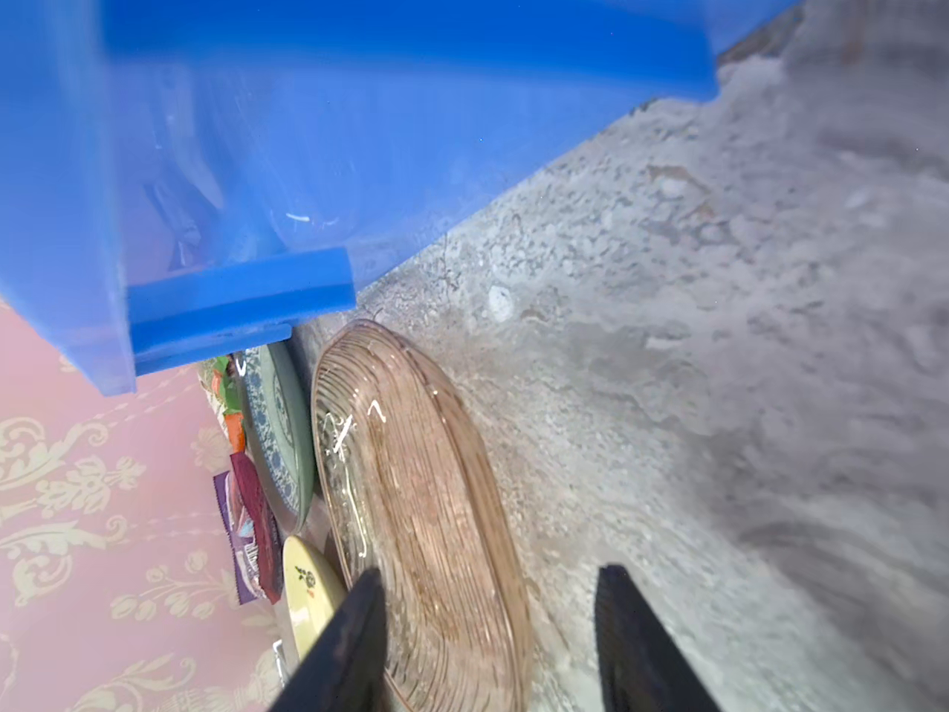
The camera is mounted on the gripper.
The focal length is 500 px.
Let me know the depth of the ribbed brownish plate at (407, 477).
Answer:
It's about 21.4 centimeters away.
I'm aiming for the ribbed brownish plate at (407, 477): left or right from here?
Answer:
Easy: left.
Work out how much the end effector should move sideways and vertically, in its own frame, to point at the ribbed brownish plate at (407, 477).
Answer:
It's 3.2 centimeters to the left and 6.9 centimeters down in the gripper's frame.
